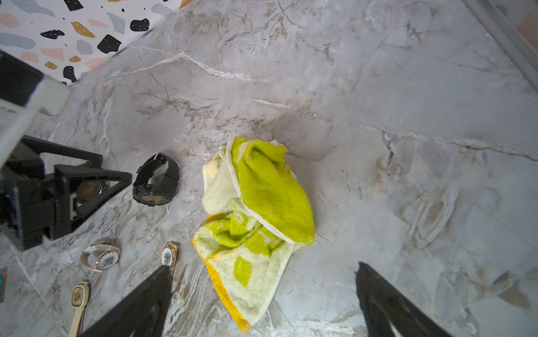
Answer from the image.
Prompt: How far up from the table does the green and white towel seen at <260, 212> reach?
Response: approximately 76 mm

